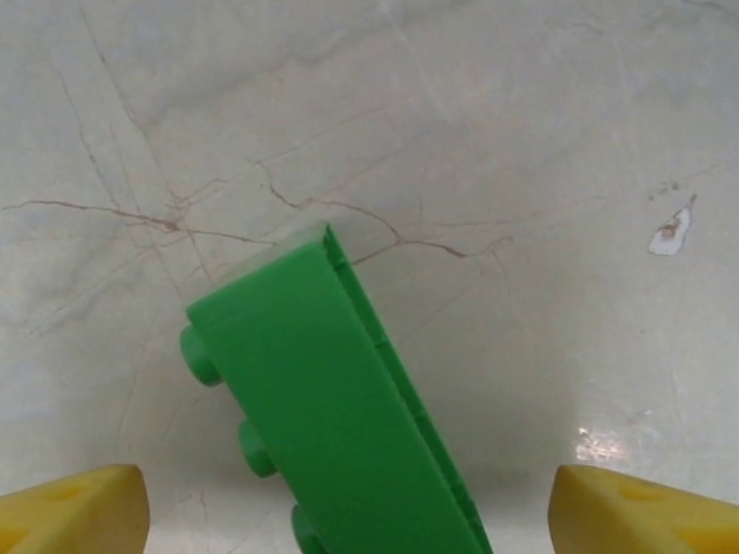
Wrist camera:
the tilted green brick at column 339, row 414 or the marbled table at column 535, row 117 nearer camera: The tilted green brick.
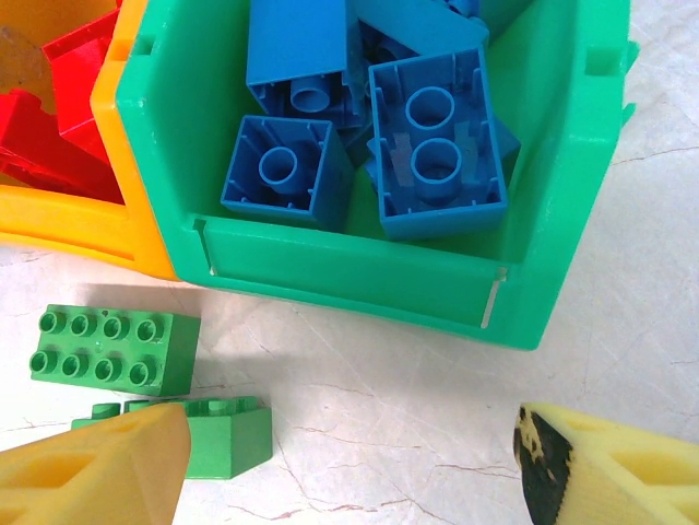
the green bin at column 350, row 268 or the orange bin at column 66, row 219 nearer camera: The green bin.
